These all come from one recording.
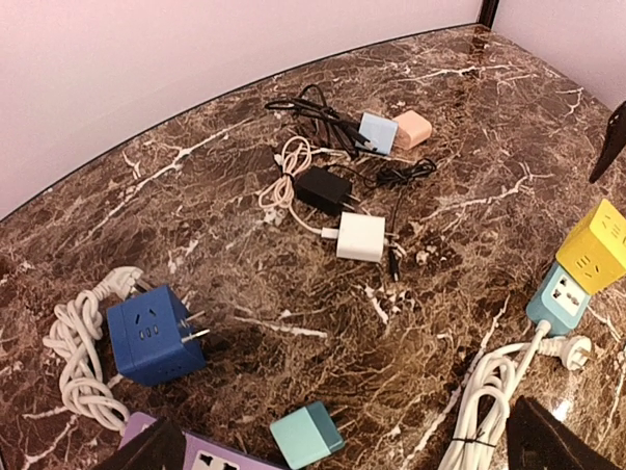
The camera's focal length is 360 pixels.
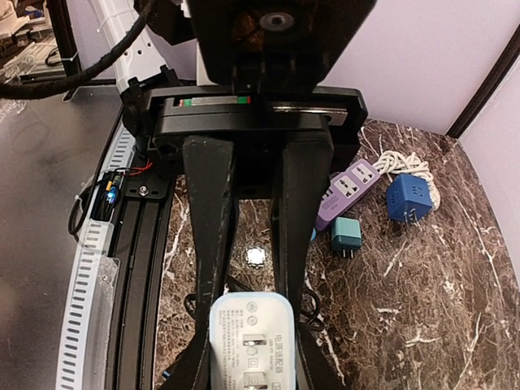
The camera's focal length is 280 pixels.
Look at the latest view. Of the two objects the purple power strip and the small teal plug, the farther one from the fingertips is the purple power strip.
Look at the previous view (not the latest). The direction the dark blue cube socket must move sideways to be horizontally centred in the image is right.
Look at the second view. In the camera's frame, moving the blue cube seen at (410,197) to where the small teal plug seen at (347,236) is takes 117 mm left, 54 mm down and 16 mm back.
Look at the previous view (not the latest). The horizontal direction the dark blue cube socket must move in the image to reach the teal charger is right.
